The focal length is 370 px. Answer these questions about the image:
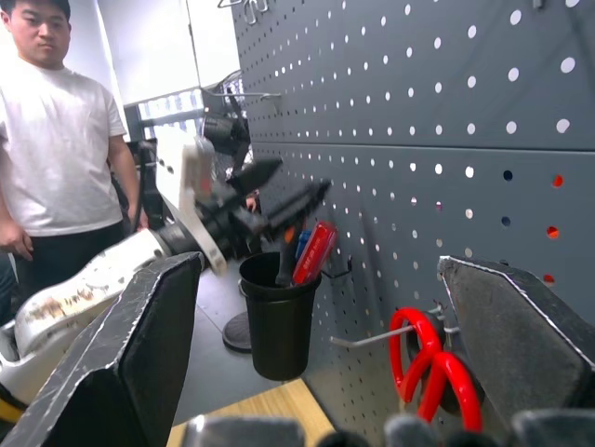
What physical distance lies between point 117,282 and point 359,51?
0.823ft

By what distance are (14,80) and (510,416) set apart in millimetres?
1365

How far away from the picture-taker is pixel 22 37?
101.8cm

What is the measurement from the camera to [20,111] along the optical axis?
1051 millimetres

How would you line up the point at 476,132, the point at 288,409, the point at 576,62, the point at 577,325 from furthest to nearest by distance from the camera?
the point at 288,409, the point at 476,132, the point at 576,62, the point at 577,325

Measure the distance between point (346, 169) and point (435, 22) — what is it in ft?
0.478

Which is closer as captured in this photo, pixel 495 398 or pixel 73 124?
pixel 495 398

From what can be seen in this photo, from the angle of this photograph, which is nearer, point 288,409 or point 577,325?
point 577,325

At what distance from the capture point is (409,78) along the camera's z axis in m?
0.237

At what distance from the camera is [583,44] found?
14.4cm

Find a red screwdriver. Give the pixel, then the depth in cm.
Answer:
(313, 252), 34.7 cm

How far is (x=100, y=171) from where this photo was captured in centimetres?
123.2

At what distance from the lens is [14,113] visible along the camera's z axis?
1044 millimetres

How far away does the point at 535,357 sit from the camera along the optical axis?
0.068 m

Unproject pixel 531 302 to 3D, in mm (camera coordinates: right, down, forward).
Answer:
(46, 15, 70)

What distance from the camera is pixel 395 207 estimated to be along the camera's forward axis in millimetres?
278

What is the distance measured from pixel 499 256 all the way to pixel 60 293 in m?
0.293

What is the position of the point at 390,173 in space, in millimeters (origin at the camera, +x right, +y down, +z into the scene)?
(73, -38, 276)
